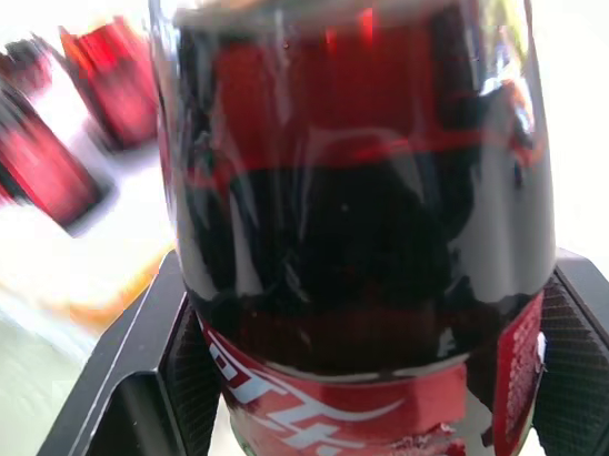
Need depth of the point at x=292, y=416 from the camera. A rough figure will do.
6 centimetres.
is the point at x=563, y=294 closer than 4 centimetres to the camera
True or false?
False.
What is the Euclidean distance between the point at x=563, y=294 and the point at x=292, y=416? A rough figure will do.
4 centimetres.
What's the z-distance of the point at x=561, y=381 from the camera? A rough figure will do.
7 centimetres.
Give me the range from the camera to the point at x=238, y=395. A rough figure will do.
6 centimetres.
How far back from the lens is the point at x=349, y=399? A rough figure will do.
6 centimetres.
